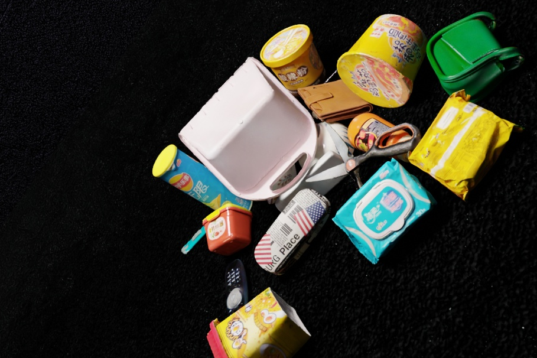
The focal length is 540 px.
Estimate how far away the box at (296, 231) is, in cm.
93.2
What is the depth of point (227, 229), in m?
1.049
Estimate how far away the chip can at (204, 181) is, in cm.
111.0
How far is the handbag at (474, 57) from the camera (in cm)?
83.4
